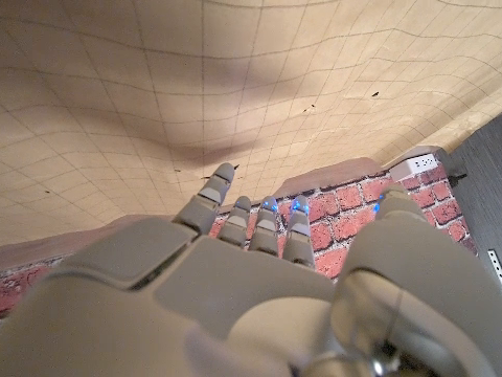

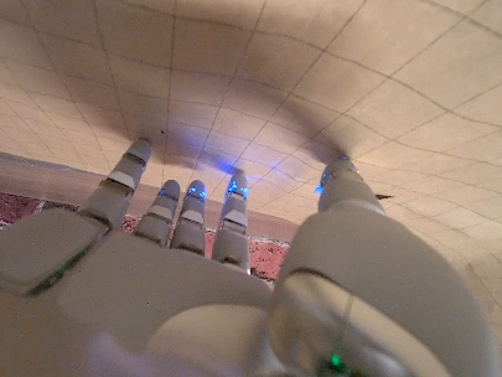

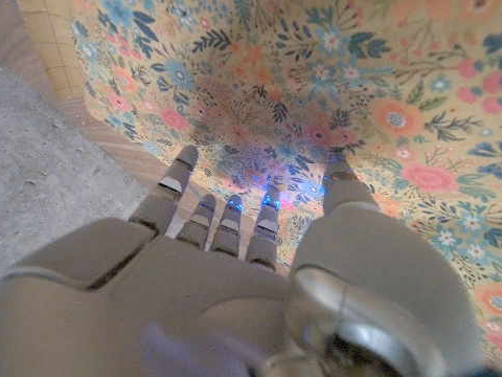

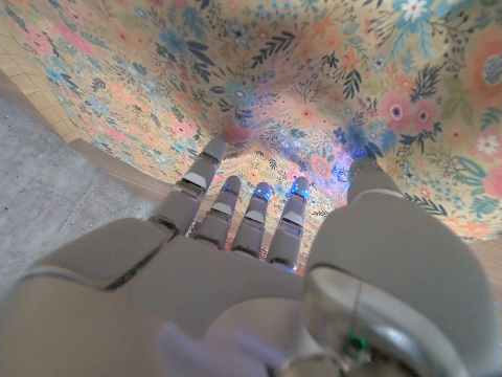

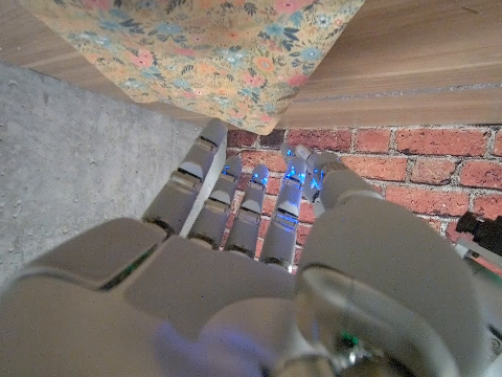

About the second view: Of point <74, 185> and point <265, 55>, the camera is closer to point <265, 55>.
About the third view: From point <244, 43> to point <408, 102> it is 7.2cm.
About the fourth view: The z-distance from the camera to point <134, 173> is 51.1cm.
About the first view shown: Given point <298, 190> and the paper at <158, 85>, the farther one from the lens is point <298, 190>.
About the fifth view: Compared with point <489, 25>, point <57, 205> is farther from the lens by 25.0cm.
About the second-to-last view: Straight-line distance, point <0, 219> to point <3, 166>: 9.2cm.
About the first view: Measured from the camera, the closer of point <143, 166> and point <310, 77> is point <310, 77>.
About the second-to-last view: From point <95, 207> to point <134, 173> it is 22.0cm.
